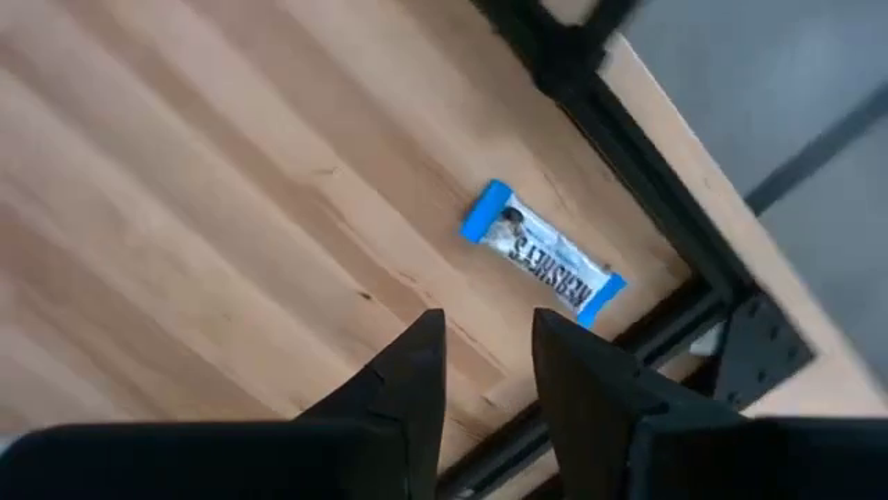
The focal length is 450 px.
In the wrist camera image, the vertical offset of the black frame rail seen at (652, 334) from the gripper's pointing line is 3.1 inches down.
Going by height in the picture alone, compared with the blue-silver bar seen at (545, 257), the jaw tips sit lower.
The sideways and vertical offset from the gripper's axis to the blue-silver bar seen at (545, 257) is 1.6 inches right and 1.3 inches down.
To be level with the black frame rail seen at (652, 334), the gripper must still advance 5.0 inches.
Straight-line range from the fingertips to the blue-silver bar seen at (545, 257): 5.6 inches.
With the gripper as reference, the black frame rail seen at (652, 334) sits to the right.
